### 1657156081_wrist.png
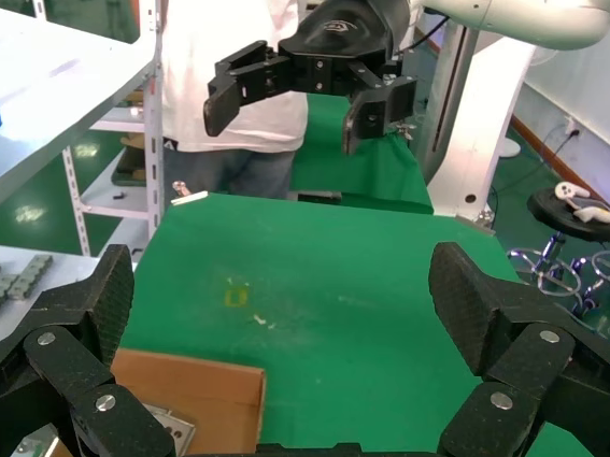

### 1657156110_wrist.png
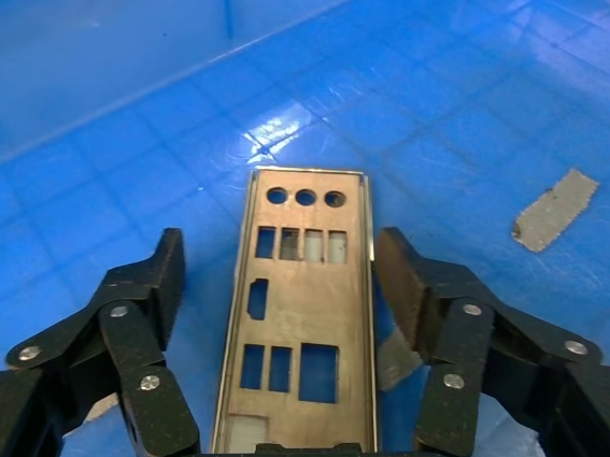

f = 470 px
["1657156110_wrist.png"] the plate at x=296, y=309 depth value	0.19 meters
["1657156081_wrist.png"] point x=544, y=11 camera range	0.54 meters
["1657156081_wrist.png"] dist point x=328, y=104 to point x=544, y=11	0.93 meters
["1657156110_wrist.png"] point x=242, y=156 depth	0.24 meters
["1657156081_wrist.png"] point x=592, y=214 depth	1.83 meters
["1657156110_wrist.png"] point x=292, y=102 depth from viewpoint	0.27 meters
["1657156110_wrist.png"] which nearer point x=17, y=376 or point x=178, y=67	point x=17, y=376
